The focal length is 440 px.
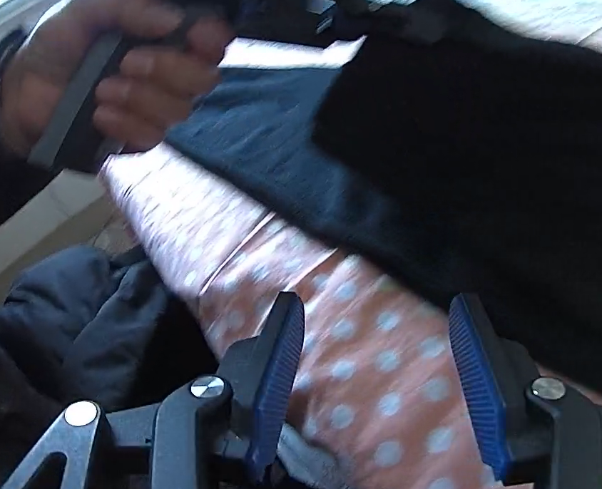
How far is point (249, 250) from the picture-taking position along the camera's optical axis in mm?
254

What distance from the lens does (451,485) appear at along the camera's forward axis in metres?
0.124

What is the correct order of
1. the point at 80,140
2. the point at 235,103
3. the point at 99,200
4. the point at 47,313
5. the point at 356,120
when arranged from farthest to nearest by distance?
the point at 99,200 > the point at 235,103 > the point at 47,313 > the point at 356,120 > the point at 80,140

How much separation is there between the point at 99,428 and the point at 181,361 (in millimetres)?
225

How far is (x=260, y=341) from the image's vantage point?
10.2cm

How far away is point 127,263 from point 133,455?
13.13 inches

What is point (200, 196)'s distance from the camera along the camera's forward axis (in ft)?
1.054

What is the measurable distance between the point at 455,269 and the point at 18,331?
296 millimetres

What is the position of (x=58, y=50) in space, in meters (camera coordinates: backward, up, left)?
(-0.179, 0.089, 0.125)

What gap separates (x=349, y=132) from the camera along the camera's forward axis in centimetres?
22.1

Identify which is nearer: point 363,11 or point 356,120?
point 363,11

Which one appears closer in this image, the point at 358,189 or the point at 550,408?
the point at 550,408

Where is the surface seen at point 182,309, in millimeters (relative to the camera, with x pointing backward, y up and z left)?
(-297, -46, 83)

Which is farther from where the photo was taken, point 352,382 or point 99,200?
point 99,200

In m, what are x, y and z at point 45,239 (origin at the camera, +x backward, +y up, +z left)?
(-1.659, -0.012, 1.108)

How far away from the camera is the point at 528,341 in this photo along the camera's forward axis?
0.461 feet

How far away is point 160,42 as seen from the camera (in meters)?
0.179

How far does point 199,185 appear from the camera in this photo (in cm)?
33.4

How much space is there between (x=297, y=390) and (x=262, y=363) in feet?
0.291

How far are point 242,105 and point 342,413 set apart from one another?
0.341m

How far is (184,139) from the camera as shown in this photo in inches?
15.83

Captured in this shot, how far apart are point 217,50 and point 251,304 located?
12.6 centimetres

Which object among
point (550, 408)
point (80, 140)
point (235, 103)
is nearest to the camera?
point (550, 408)
